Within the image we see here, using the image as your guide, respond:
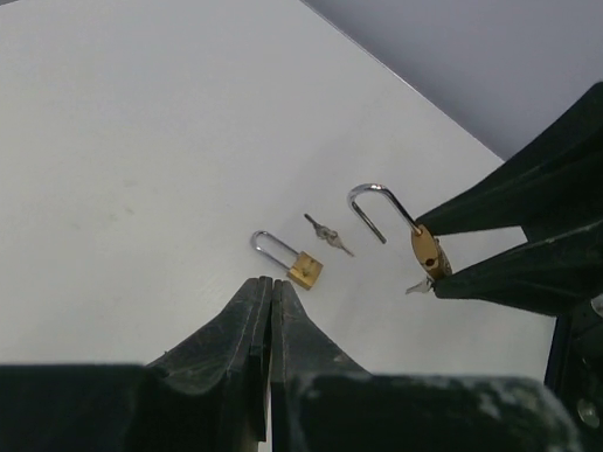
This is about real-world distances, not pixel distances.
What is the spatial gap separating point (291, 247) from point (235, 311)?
0.348 m

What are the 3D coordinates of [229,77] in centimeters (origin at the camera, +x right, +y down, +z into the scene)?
(-8.7, -17.9, 55.2)

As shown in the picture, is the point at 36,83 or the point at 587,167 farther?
the point at 36,83

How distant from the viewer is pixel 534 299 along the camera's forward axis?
26.0cm

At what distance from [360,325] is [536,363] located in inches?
8.92

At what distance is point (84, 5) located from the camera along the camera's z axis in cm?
51.3

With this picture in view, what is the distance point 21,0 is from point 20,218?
27.4 cm

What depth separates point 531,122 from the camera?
716 millimetres

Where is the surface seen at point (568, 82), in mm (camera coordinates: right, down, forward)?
(378, -203, 658)

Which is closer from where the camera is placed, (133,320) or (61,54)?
(133,320)

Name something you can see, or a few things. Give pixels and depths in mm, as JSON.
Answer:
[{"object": "small brass padlock", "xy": [305, 266], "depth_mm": 438}]

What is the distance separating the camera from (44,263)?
34.7cm

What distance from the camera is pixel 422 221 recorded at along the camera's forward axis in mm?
270

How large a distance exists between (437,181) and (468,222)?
1.164 ft

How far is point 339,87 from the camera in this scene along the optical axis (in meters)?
0.635

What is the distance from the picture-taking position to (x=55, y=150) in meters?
0.403

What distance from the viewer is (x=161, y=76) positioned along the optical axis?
1.657ft

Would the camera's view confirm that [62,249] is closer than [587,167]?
No
